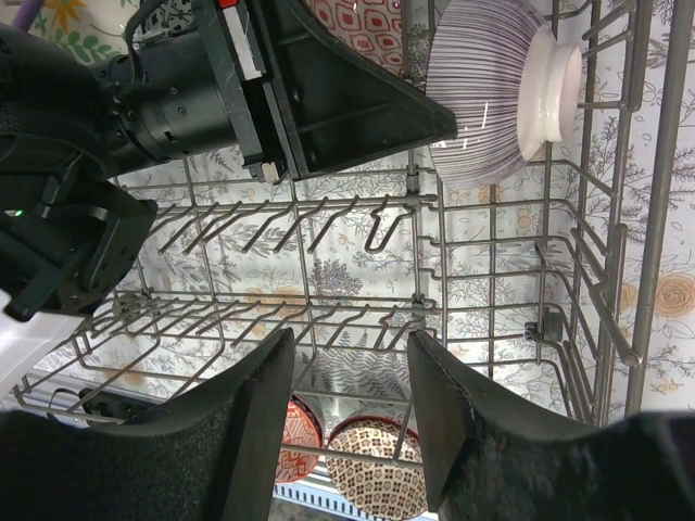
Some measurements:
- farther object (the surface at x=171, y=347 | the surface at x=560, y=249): surface at x=171, y=347
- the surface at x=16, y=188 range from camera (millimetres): 186
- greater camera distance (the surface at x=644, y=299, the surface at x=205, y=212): surface at x=205, y=212
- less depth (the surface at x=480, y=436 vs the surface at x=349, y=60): surface at x=480, y=436
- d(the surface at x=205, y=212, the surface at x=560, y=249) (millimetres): 358
